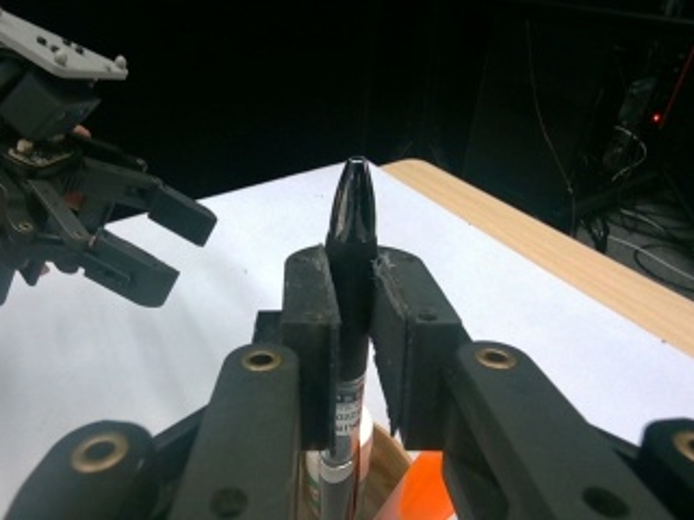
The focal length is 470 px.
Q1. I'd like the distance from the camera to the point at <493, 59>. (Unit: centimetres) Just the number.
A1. 142.8

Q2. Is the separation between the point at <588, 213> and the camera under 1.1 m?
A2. No

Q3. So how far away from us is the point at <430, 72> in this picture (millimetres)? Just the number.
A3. 1357

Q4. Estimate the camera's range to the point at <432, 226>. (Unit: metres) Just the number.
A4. 0.503

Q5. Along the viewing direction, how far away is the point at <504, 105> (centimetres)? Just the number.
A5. 147.7

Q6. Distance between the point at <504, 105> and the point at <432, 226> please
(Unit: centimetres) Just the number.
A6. 113.5

